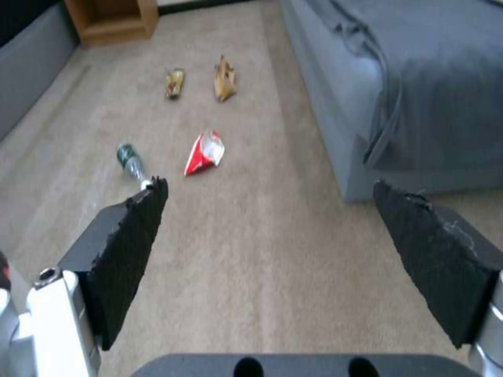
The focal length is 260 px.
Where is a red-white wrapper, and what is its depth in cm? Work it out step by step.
Pixel: (208, 148)
Endpoints: (191, 150), (220, 160)
Size in the image = √((220 - 191)² + (160 - 150)²) = 31 px
Physical size ≈ 9.7 cm
Depth = focal length · physical size / size in the image = 260 · 9.7 / 31 = 81.4 cm
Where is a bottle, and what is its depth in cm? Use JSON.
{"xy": [128, 157], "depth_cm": 76.7}
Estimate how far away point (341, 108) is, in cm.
57.4
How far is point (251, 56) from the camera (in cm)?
124.2
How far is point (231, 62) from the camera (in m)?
1.224
